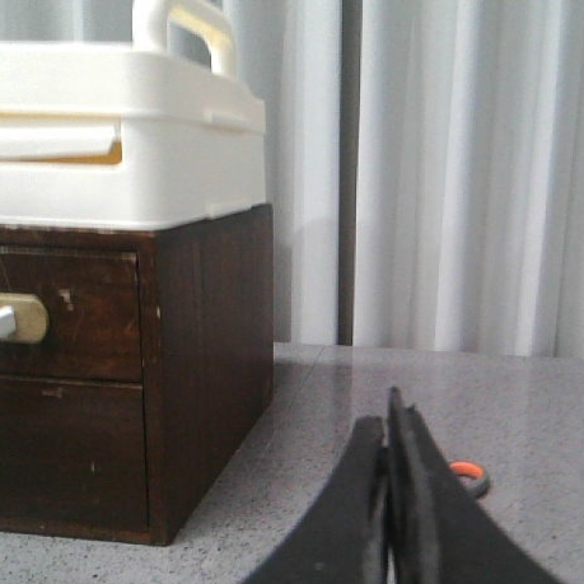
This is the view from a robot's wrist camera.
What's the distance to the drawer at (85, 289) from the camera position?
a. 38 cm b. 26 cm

a.

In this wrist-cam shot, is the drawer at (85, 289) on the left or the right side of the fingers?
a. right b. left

b.

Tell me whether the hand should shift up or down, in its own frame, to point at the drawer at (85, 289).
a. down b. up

a.

